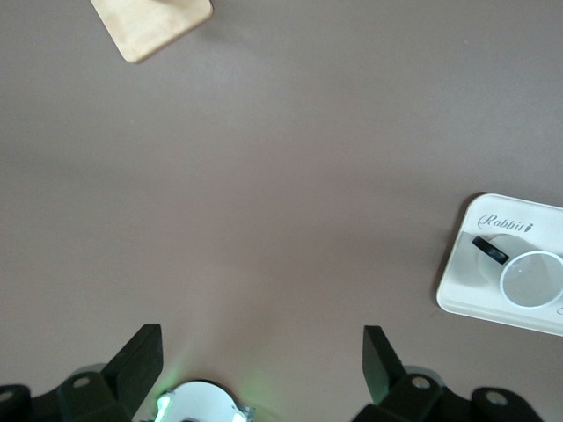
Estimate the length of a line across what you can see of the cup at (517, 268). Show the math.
True size: about 10.6 cm
Endpoints: (517, 236), (517, 305)
Apparent size = 305 - 236 = 69 px
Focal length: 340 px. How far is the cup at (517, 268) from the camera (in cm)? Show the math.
Depth = focal length * true size / apparent size = 340 * 10.6 / 69 = 52.2 cm
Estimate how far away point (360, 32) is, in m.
0.503
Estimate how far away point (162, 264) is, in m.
0.633
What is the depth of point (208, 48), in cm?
52.6
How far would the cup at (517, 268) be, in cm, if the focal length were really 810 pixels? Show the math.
Depth = focal length * true size / apparent size = 810 * 10.6 / 69 = 124.4 cm
